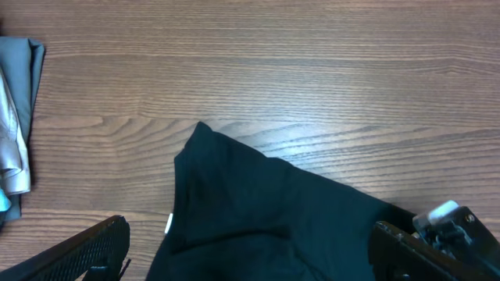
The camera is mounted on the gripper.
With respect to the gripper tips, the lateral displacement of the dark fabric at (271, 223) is 0.026 metres to the right.
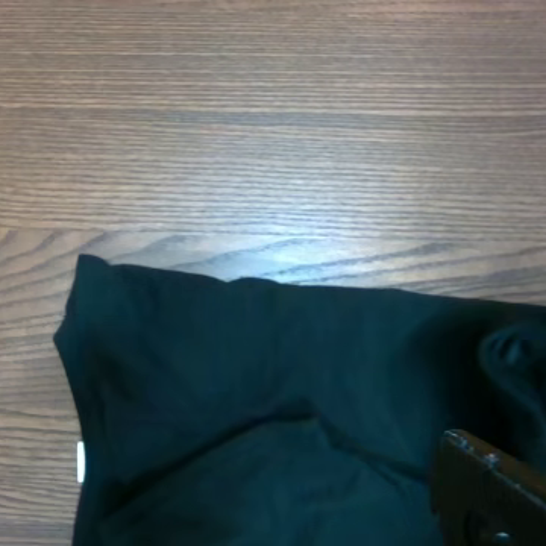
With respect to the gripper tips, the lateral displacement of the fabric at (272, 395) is 0.046 metres to the right.
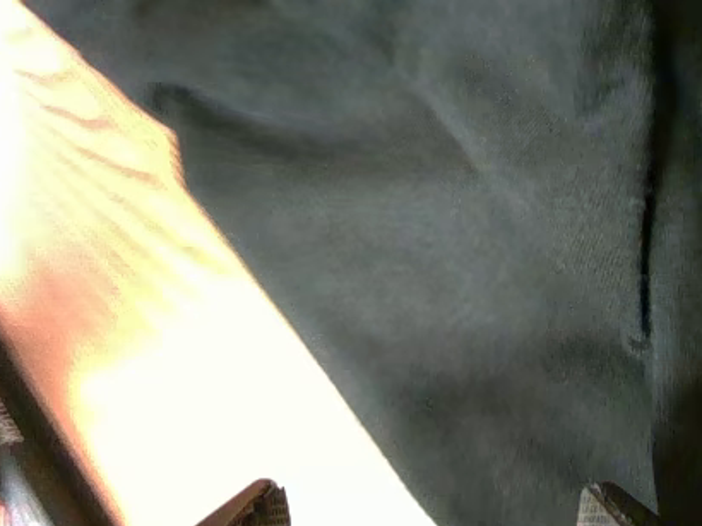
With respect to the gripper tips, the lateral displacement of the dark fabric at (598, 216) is 0.032 metres to the right.
